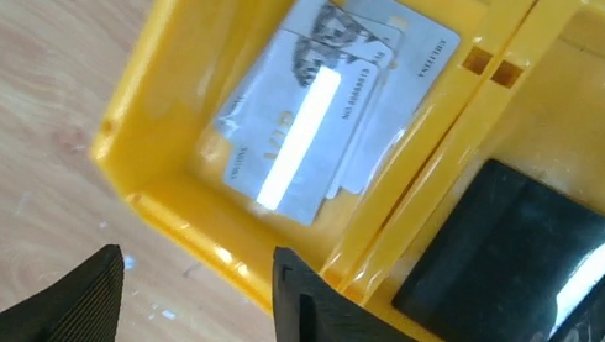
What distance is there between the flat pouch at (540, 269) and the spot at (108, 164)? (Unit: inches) approximately 7.6 inches
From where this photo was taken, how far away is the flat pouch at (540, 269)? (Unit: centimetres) approximately 24.6 centimetres
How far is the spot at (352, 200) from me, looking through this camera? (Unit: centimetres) approximately 26.8 centimetres
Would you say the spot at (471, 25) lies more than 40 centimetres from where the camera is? nope
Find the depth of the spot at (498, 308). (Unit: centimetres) approximately 25.3 centimetres
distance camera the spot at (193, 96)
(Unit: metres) approximately 0.252 metres
